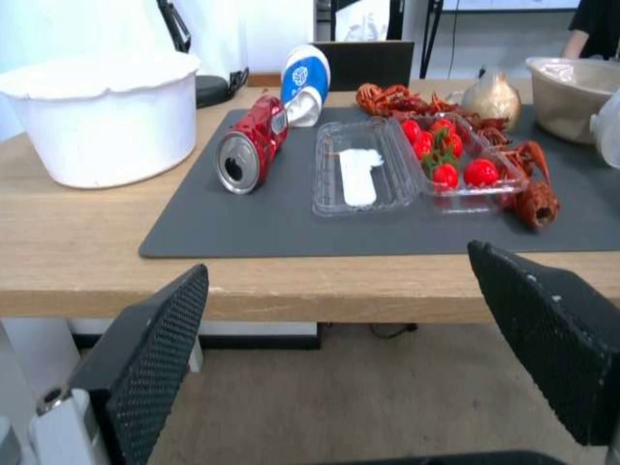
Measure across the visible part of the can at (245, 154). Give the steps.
Real span ≈ 13.0 cm
Edge pixels: (228, 189), (274, 97)
Span in pixels = √((274 - 228)² + (189 - 97)²) = 103 px
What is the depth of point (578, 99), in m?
0.416
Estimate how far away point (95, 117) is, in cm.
33.6
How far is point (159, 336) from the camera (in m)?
0.083
